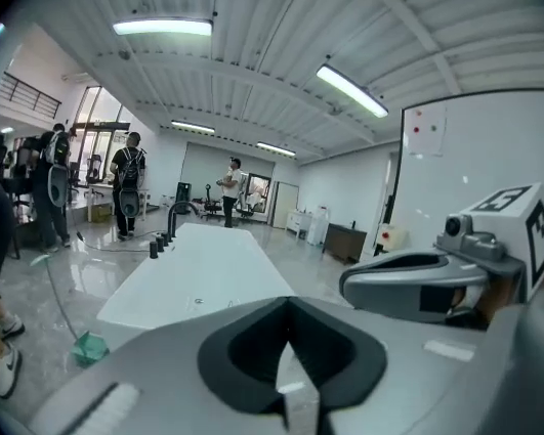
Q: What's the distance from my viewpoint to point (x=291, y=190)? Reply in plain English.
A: 17.4 ft from the camera.
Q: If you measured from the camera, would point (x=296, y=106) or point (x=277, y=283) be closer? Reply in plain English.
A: Point (x=277, y=283), I think.
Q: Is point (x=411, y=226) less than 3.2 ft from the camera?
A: yes
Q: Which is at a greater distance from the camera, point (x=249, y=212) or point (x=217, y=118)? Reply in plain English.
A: Point (x=249, y=212) is the more distant one.
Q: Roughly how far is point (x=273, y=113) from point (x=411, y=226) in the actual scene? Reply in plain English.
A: Roughly 11.4 ft.
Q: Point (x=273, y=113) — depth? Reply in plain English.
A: 10.0 ft, roughly.
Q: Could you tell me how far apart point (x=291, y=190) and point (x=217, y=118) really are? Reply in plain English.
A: Roughly 10.4 ft.
